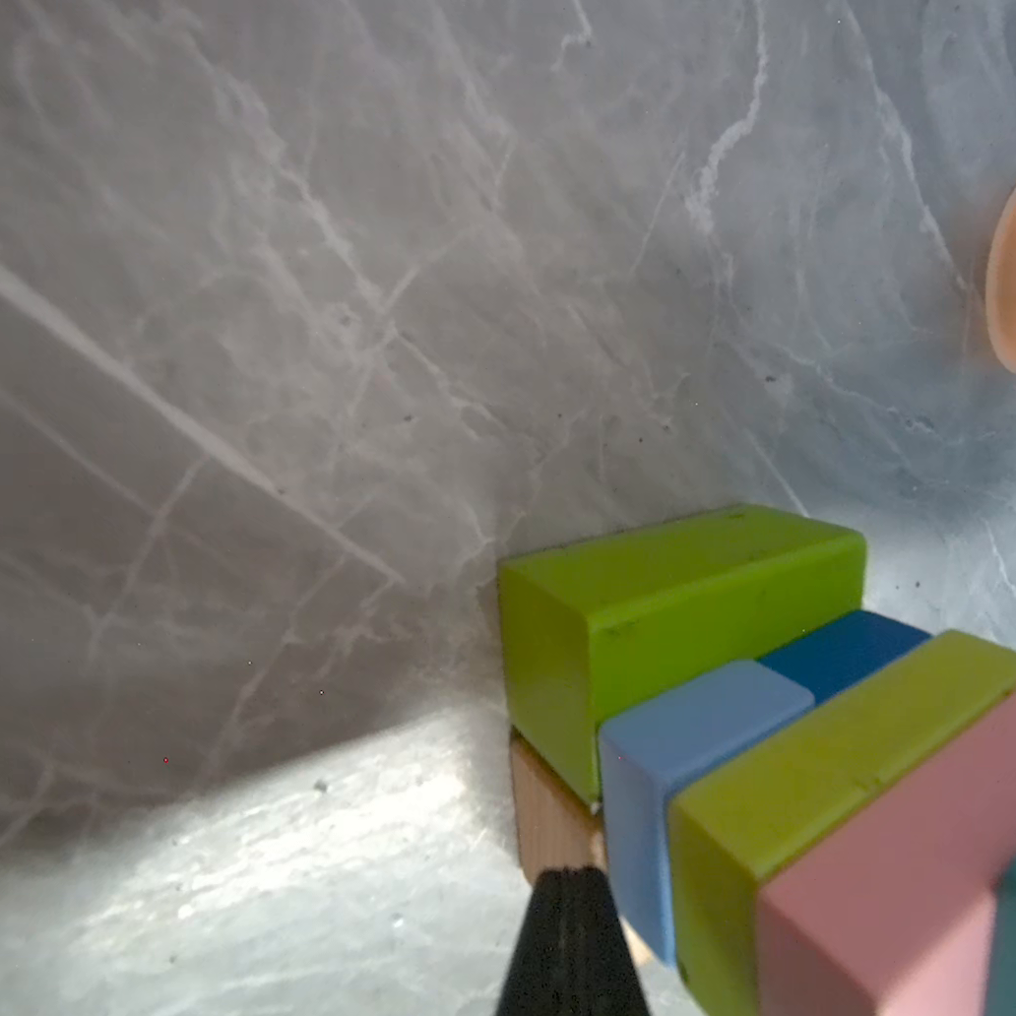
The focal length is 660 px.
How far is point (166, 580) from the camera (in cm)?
9.0
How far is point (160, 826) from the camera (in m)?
0.10
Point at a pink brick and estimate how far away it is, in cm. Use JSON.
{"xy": [874, 923], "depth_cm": 6.3}
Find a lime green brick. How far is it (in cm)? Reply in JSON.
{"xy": [763, 808], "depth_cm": 7.7}
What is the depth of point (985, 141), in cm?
16.3
